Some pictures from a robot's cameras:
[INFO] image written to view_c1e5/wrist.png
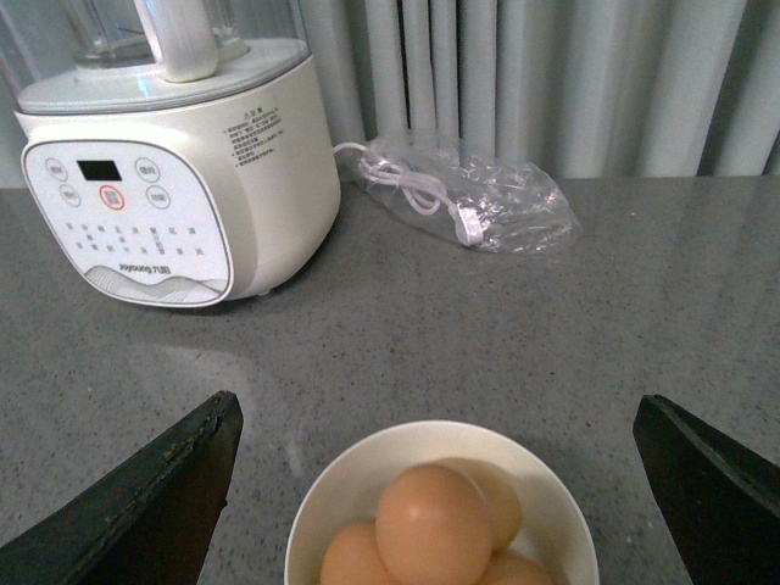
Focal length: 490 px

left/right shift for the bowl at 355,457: Left 25 mm
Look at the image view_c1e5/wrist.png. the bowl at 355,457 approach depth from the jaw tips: 82 mm
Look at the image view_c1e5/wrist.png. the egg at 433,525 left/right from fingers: Right 6 mm
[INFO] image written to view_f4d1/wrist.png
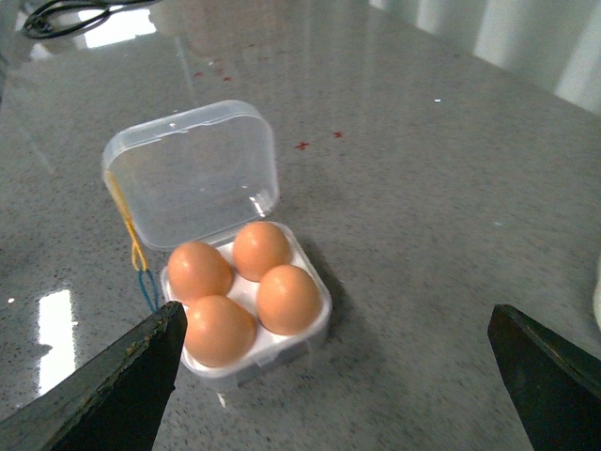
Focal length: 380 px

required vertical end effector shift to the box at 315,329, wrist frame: Down 100 mm
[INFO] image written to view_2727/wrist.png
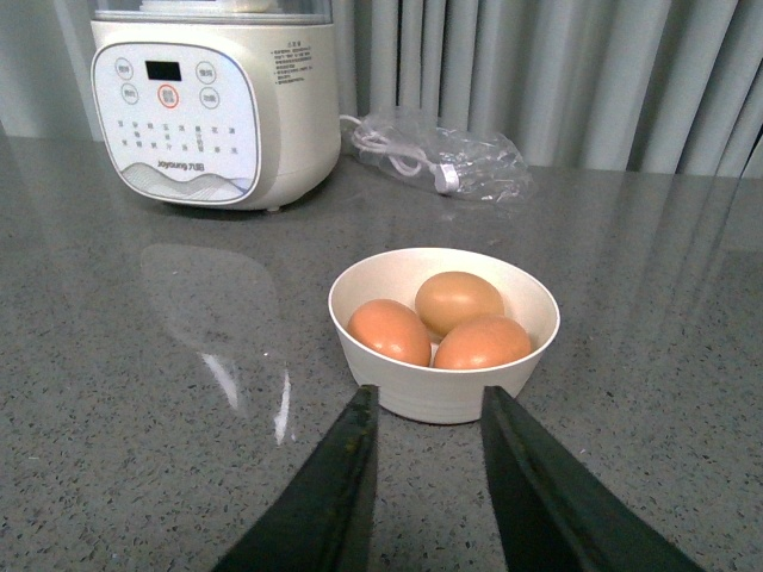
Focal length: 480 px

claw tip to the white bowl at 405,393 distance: 125 mm
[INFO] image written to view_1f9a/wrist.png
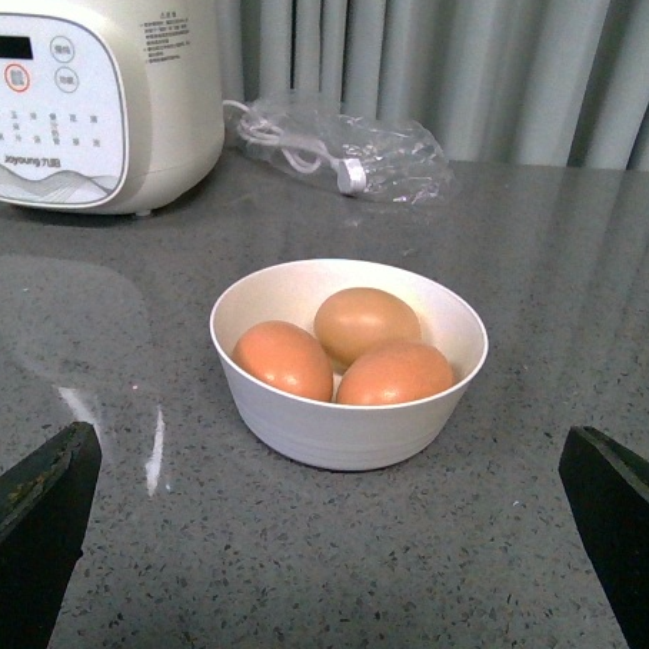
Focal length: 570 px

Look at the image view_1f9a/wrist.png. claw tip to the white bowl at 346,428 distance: 114 mm
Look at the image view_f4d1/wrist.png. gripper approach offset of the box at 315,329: 95 mm
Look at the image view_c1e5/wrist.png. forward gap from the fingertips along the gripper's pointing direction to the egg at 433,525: 27 mm
